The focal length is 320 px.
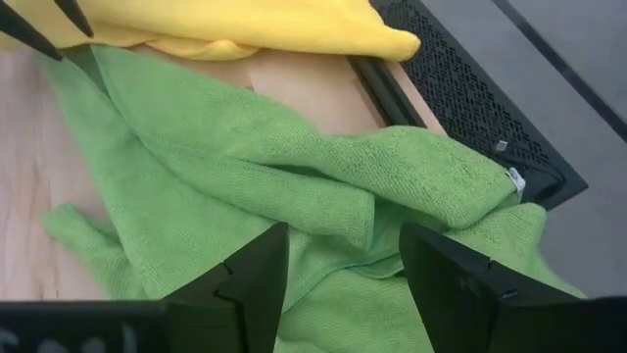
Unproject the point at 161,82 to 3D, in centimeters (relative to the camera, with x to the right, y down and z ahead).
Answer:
(-13.2, -8.1, 27.0)

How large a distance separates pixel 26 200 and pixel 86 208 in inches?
1.80

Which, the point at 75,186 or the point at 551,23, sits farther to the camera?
the point at 551,23

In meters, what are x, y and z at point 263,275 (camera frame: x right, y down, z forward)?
(-0.012, 0.022, 0.070)

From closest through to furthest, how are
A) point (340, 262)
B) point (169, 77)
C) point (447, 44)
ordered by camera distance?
point (340, 262), point (169, 77), point (447, 44)

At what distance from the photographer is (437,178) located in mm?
205

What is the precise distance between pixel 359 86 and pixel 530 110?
4.747 feet

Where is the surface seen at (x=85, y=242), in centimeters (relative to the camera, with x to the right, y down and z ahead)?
(-15.3, 4.3, 20.9)

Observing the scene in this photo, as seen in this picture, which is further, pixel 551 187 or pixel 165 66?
pixel 551 187

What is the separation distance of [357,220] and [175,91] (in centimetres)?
18.9

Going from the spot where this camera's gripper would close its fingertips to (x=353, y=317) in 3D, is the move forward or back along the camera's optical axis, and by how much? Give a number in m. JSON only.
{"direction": "forward", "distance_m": 0.087}

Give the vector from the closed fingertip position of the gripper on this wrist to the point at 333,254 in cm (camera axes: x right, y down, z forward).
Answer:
(0.2, 3.2, 10.1)

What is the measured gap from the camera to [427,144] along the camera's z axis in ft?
0.737

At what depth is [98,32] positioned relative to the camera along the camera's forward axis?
29.1 centimetres

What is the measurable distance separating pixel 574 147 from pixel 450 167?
148.8 cm

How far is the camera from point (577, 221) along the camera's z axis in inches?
46.15

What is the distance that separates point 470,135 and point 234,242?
1.696 ft

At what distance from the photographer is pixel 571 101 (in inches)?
55.96

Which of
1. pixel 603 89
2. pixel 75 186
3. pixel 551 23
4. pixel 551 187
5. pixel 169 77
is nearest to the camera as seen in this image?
pixel 75 186

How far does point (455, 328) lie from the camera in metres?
0.073

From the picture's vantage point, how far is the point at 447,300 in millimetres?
76

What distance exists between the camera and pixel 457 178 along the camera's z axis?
211 mm

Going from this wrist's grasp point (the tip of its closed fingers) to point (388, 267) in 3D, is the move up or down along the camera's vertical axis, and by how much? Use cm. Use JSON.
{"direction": "down", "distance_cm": 3.8}

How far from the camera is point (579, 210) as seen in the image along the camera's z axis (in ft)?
3.904

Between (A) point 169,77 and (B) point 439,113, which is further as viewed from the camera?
(B) point 439,113

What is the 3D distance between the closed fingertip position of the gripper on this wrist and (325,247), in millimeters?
108

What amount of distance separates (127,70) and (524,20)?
2003 millimetres
